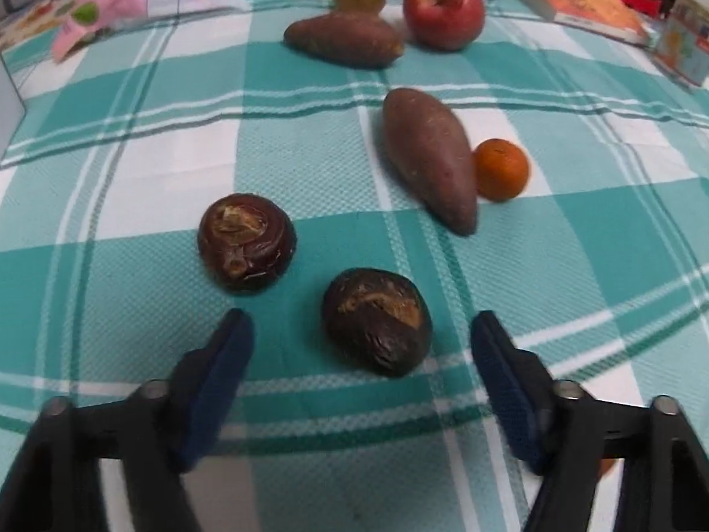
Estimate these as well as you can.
Prompt: Determine which object is narrower in real life: the red apple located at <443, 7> or the smaller orange fruit located at <503, 169>.
Response: The smaller orange fruit

Prompt: The smaller orange fruit located at <503, 169> doesn't move. Which direction in the frame, up or down, does the red apple have to travel to reach it?
Response: Down

Prompt: I need to know whether the purple sweet potato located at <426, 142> is too wide for fingers that open to 70 mm. Is it? Yes or no?
Response: No

Prompt: What is the camera-frame offset (left/right, up/down, forward/back) of the purple sweet potato located at <426, 142> relative to the red apple located at <443, 7>?
Response: 32 mm left, 124 mm down, 78 mm back

Prompt: Which direction must the smaller orange fruit located at <503, 169> be moved, horizontally, to be centred in the photograph?
Response: Left

Prompt: Does the smaller orange fruit located at <503, 169> have to move farther from or closer to the camera to get to the red apple?
Response: Farther

